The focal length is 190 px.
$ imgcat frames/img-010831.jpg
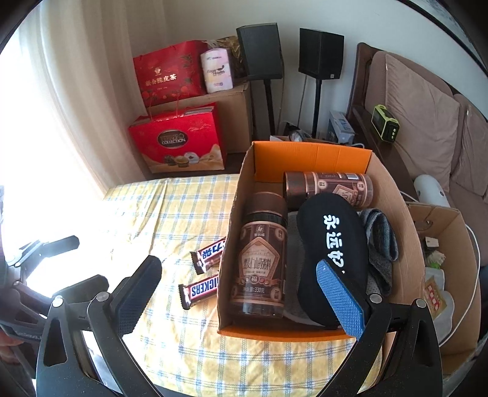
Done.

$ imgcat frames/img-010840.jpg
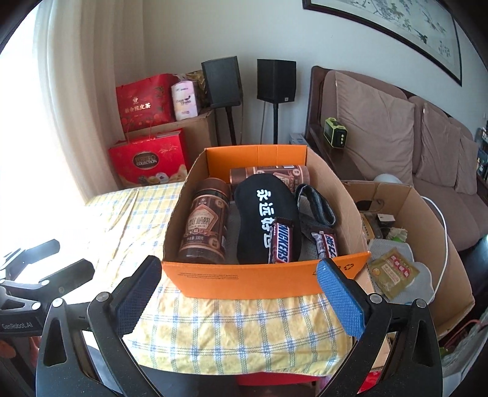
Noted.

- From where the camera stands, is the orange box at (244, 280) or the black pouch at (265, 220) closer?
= orange box
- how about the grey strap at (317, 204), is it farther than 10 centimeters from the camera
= yes
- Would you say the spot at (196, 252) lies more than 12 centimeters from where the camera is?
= yes
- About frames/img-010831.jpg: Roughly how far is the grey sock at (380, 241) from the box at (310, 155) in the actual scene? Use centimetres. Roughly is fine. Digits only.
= 19
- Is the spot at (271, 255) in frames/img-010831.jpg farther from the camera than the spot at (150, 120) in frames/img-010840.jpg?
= no
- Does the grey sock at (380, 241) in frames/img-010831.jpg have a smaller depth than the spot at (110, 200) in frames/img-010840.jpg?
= yes
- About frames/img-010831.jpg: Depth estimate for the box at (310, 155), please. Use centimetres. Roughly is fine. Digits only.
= 32
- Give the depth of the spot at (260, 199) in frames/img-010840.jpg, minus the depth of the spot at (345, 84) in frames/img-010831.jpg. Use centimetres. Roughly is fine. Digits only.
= -42
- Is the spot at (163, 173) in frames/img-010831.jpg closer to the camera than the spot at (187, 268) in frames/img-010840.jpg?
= no
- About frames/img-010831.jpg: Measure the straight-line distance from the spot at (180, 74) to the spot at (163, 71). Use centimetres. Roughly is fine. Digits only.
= 6
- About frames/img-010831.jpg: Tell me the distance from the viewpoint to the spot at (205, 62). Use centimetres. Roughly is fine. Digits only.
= 50
